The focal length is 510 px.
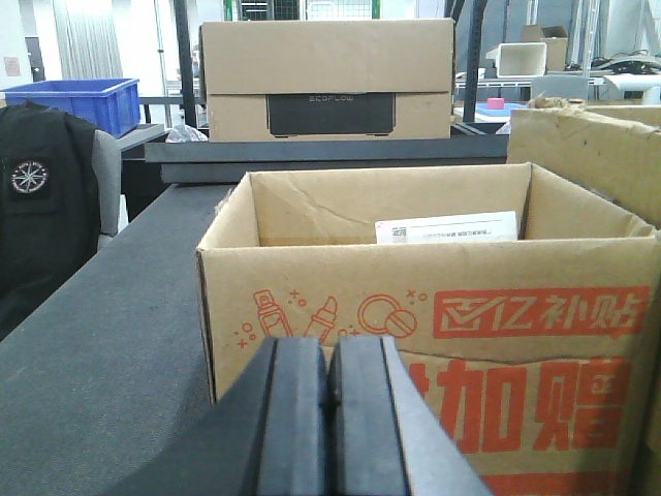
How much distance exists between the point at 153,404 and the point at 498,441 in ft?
0.820

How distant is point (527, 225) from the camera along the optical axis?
40.0 cm

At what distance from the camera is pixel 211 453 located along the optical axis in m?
0.068

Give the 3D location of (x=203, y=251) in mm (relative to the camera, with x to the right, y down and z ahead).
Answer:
(-55, 12, 244)

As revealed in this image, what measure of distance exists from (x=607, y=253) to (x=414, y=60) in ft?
2.743

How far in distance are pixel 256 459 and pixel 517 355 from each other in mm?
207

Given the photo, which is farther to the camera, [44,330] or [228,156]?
[228,156]

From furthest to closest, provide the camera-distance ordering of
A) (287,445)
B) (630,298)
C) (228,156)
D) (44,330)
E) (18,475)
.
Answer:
(228,156) > (44,330) > (18,475) > (630,298) > (287,445)

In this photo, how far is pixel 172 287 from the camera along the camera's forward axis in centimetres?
58.2

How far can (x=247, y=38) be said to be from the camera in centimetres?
95.4

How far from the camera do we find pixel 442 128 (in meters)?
1.076

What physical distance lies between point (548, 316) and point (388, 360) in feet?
0.574

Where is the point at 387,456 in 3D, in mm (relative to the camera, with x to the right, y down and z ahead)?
(9, 31, 68)

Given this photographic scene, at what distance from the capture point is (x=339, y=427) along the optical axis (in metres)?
0.075

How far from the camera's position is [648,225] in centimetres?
24.8

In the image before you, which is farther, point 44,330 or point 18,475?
point 44,330

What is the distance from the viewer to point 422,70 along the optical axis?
3.287ft

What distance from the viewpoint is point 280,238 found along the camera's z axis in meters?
0.425

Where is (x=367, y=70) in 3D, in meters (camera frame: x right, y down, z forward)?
(0.094, -0.298, 0.981)

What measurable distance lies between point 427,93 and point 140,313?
730mm

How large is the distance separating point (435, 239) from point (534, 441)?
0.139 metres

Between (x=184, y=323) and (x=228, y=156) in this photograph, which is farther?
(x=228, y=156)

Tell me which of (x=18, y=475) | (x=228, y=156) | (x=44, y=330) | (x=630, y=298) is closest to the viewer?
(x=630, y=298)
